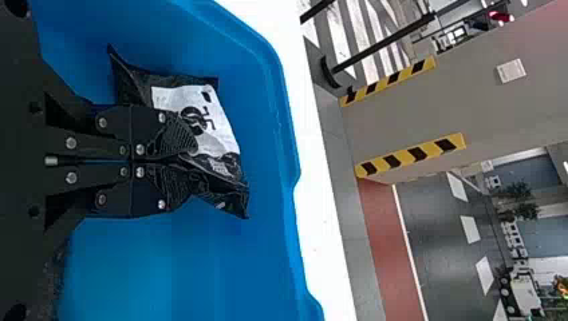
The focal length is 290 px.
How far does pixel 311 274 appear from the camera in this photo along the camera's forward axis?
12.48 inches

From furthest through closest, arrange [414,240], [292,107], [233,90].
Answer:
[414,240] → [292,107] → [233,90]

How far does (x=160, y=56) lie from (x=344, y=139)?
2300 mm

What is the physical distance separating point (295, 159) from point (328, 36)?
2961mm

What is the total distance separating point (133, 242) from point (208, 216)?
0.056 m

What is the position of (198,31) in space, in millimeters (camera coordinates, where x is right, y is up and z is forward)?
(-62, 89, 202)

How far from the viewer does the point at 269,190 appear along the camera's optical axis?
21.3cm

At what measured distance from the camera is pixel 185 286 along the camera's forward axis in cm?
20.4

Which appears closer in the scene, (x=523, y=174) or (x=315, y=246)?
(x=315, y=246)

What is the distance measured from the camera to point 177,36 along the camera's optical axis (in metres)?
0.201

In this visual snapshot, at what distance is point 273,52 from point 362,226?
7.110 feet

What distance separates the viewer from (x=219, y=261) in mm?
218

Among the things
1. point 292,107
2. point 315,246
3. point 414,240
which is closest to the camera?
point 315,246

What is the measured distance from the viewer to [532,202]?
9.203 meters

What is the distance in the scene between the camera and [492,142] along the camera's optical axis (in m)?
1.913

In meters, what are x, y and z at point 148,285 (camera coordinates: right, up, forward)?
(-0.091, -0.082, 0.187)

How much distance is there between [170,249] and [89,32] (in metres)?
0.153

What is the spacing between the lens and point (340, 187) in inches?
83.69

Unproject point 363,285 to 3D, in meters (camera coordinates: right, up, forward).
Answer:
(0.518, -0.865, 1.981)

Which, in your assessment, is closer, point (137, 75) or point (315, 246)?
point (137, 75)

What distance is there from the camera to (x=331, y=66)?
2.679m

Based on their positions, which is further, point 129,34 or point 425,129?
point 425,129

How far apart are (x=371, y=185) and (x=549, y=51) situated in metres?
1.518
